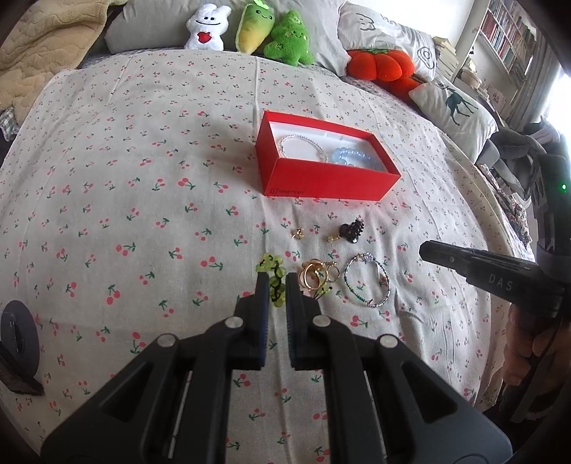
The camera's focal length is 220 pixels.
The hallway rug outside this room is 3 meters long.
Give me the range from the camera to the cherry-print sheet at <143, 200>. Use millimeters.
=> 186 millimeters.
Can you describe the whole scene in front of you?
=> A bed is covered with a pale sheet patterned with small red fruit, and an open red box with a white interior sits on it near a few bracelets and other small pieces. Plush toys and pillows line the far end, with a bookshelf and a bright window at the upper right. Black gripper fingers reach in from the bottom, and a hand holding a black device is at the right.
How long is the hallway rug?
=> The hallway rug is 3 meters long.
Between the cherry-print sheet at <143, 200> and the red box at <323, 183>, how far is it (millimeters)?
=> 194 millimeters.
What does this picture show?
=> It shows black gripper fingers over a bed with some jewelry, an open box, and plush toys and pillows at the far end.
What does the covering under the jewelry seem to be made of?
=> Printed fabric
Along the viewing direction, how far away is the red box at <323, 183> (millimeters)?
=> 243 millimeters.
